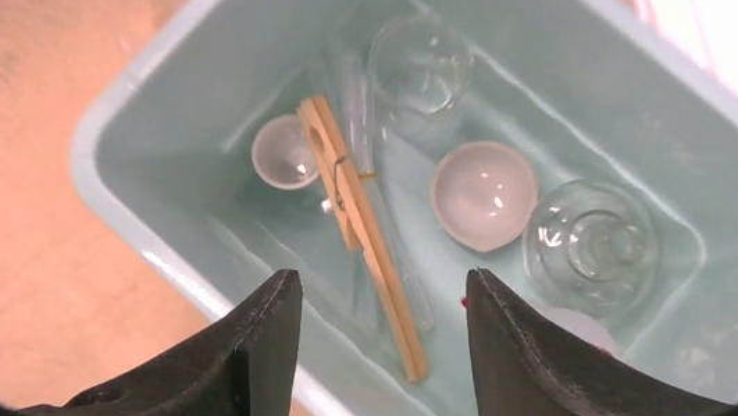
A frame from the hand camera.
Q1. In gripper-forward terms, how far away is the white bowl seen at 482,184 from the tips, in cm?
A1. around 17.1 cm

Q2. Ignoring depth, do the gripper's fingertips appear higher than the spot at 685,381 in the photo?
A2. yes

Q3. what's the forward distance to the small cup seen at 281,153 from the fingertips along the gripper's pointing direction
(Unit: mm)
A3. around 175 mm

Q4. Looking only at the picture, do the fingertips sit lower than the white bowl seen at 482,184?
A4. yes

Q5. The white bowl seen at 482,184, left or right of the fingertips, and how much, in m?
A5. 0.060 m right

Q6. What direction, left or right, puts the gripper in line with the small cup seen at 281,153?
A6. left

